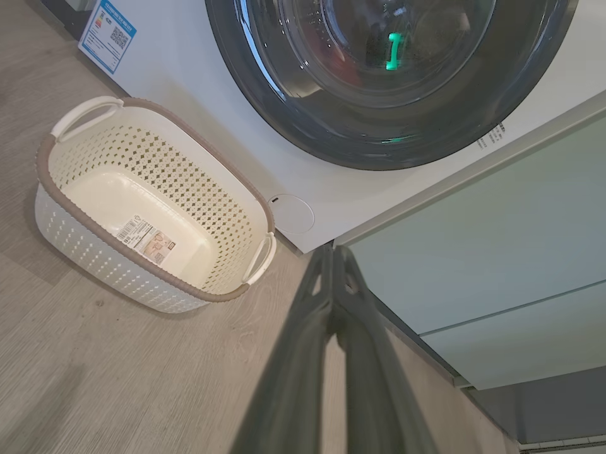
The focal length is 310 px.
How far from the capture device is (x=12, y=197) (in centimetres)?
45.1

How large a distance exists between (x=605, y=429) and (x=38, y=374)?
179.3cm

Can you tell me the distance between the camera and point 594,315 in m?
0.680

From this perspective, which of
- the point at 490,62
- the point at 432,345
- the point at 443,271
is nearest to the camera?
the point at 490,62

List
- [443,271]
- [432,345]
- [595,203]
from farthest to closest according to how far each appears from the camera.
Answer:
[432,345], [443,271], [595,203]

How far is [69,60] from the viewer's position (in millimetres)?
604

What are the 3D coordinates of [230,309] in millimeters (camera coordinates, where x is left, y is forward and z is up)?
(133, 601, -155)

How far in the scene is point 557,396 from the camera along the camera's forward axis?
97.0 centimetres

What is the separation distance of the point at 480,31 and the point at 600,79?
7.39 inches

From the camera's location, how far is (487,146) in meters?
0.480

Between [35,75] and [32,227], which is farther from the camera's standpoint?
[35,75]

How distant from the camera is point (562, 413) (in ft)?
3.421

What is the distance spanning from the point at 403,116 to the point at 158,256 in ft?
1.507

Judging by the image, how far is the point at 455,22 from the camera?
1.290 feet

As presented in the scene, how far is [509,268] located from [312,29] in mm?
632

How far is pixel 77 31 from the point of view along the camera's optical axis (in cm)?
58.5

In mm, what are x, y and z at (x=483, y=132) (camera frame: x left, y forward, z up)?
(-272, 433, 143)

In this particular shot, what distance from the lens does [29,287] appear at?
41.8 centimetres

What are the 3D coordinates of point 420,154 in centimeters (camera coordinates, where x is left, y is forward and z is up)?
(-19.2, 48.5, 11.8)

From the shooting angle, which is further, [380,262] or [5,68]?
[380,262]

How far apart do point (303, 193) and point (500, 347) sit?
752mm

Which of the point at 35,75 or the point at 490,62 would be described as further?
the point at 35,75

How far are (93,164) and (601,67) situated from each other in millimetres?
767
